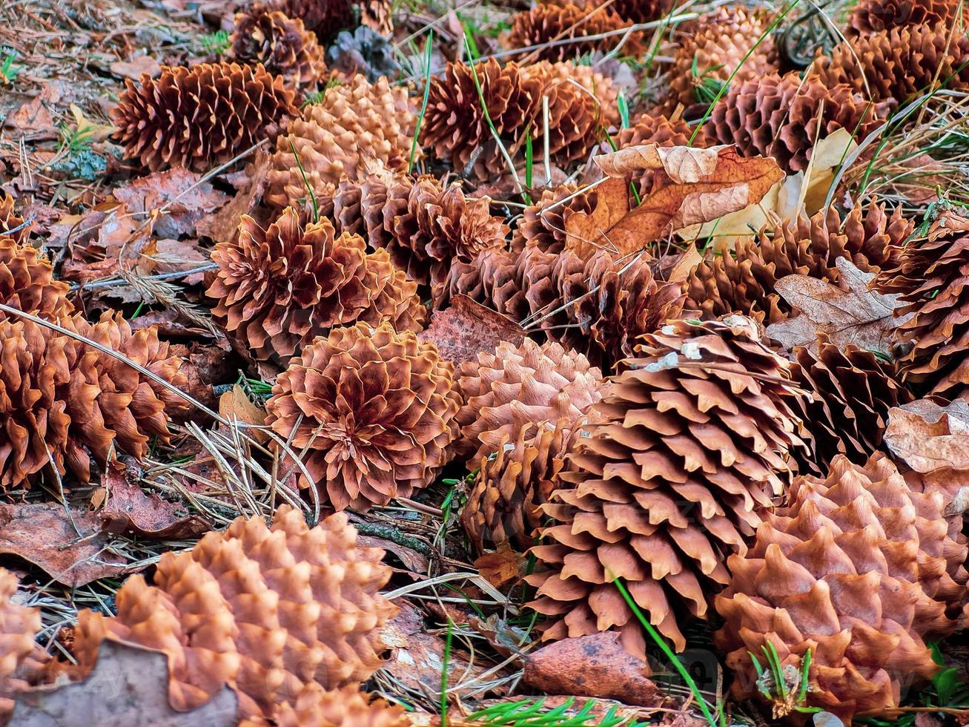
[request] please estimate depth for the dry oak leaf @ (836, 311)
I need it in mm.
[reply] 432
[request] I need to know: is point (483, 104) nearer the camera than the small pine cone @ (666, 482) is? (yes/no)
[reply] No.
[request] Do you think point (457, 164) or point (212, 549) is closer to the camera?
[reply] point (212, 549)
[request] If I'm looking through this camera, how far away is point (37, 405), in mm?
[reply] 384
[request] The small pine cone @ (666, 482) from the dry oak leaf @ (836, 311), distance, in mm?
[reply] 116
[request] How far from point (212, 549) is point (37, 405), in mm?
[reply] 103
